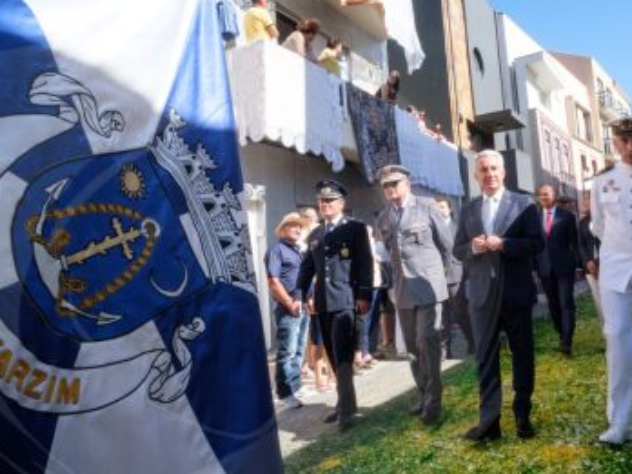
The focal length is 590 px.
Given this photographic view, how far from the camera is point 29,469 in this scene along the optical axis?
5.40ft

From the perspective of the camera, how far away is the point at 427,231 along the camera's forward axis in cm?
537

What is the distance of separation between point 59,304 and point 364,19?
14.5 meters

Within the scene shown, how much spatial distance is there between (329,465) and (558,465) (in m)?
1.68

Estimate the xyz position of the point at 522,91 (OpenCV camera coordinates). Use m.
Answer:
(10.92, -7.72, 29.60)

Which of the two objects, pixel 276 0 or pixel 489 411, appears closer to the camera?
pixel 489 411

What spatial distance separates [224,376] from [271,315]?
28.2ft

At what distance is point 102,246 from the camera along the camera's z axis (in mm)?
1890

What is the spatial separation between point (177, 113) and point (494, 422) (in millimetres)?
3215

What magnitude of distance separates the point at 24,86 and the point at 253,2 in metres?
9.58

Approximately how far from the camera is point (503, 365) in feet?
21.8

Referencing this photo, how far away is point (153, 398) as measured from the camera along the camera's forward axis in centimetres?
188

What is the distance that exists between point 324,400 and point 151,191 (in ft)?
17.4

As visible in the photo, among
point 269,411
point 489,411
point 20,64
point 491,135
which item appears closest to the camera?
point 20,64

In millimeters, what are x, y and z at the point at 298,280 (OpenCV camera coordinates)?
(-157, 455, 6278)

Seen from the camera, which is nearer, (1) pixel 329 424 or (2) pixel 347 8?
(1) pixel 329 424

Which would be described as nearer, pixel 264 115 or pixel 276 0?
pixel 264 115

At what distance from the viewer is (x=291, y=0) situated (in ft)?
42.3

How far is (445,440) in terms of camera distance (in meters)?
4.40

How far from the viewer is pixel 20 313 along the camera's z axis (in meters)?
1.71

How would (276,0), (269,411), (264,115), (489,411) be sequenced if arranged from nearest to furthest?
(269,411) → (489,411) → (264,115) → (276,0)

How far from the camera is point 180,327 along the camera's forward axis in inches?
78.8

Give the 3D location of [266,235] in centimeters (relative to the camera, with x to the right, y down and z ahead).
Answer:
(-88, -4, 1118)
